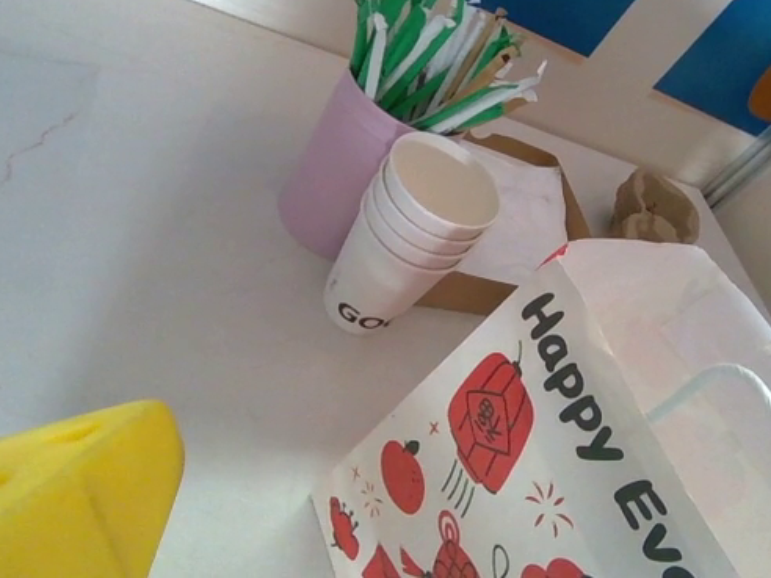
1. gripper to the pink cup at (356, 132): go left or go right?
left
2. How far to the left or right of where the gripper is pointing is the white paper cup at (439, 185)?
0.029 meters left
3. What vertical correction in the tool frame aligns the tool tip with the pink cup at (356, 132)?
0.078 meters down
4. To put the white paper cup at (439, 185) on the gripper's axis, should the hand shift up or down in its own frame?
down
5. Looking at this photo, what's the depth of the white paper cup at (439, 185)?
0.412 meters
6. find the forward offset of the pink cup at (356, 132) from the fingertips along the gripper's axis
0.359 meters
